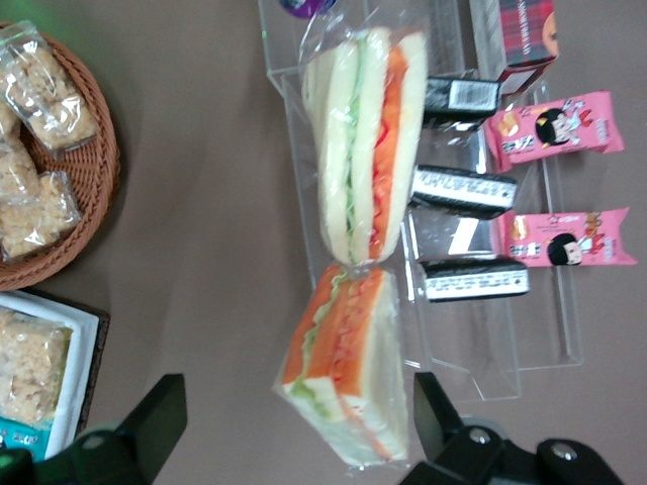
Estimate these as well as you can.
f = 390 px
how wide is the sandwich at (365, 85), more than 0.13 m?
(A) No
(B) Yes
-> (A)
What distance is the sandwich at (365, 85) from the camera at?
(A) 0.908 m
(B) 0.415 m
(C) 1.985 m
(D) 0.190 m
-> (D)
